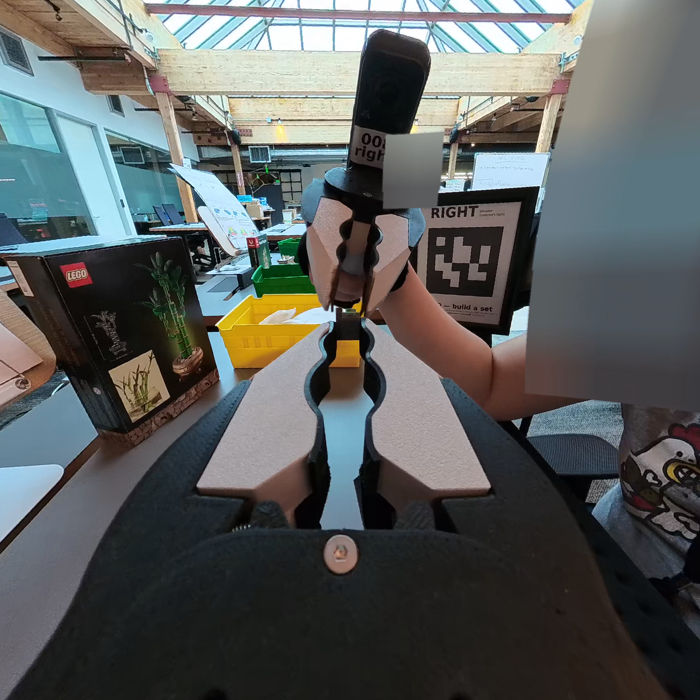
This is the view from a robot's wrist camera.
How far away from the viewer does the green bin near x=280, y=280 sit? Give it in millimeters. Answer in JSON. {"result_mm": 833}
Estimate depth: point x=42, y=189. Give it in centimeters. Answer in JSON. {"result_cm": 428.2}
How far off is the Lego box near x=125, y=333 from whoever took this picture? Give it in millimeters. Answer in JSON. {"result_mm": 389}
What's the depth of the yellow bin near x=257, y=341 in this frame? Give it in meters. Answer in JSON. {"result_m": 0.577}
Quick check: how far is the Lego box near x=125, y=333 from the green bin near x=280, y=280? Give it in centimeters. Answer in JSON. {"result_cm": 48.8}
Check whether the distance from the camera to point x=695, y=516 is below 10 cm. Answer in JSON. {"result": false}
